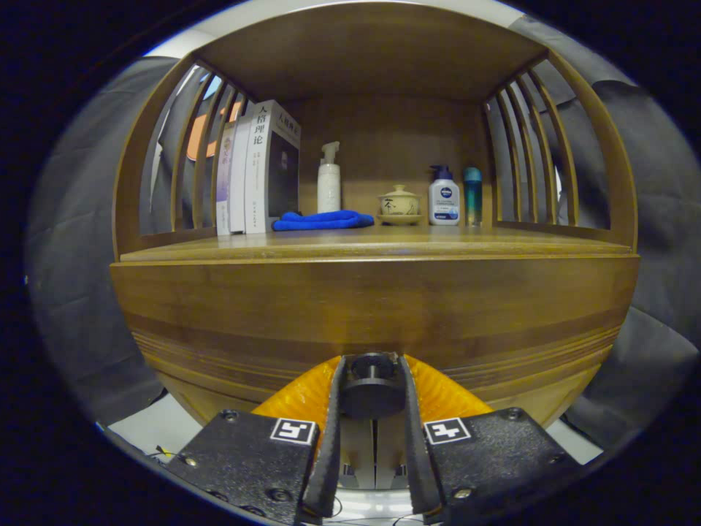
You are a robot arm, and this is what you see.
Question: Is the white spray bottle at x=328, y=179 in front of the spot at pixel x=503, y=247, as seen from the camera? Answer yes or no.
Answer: no

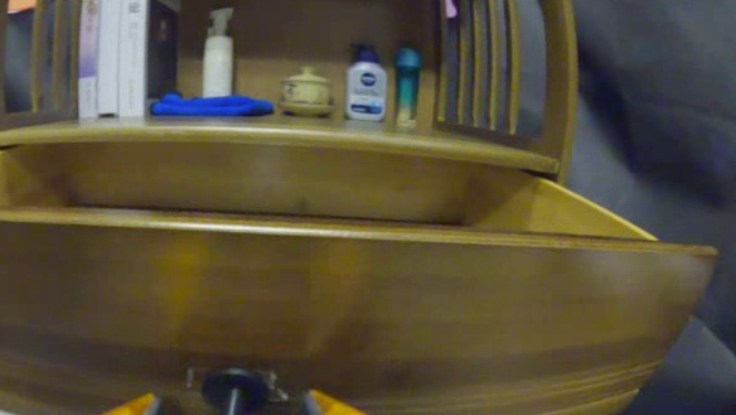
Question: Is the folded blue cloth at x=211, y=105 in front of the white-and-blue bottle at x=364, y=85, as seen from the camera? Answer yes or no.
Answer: yes

